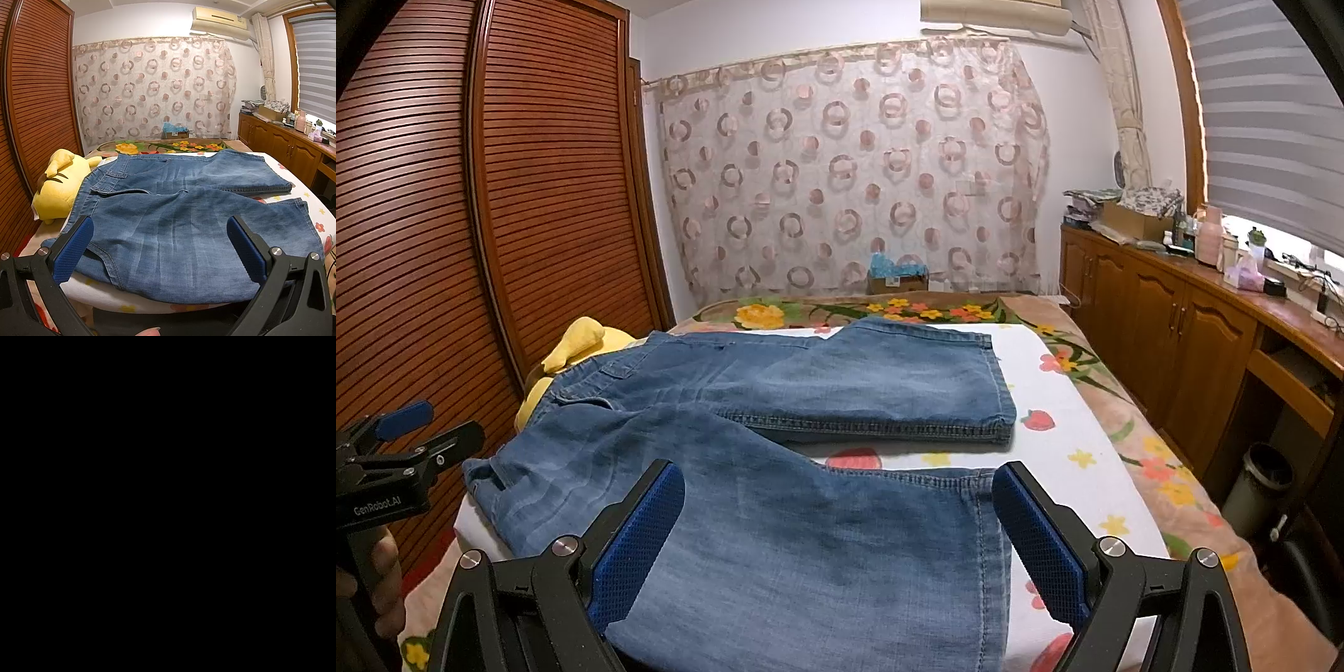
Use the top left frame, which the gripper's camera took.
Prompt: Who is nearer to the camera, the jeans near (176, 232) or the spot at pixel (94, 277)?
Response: spot at pixel (94, 277)

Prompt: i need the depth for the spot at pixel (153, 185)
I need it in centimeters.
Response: 35.4

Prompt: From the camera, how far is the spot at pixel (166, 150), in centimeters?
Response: 131.2

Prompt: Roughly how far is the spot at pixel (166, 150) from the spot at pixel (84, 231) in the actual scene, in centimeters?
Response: 124.0

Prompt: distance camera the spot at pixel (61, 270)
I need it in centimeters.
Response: 5.5

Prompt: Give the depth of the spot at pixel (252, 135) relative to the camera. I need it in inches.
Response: 73.1

